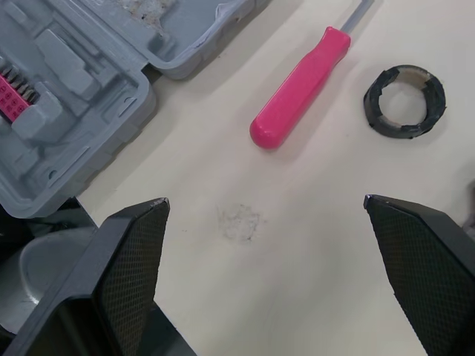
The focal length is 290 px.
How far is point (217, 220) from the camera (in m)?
0.177
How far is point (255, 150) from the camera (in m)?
0.183
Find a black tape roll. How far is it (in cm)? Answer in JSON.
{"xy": [414, 76], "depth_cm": 17.3}
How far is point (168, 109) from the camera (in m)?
0.197
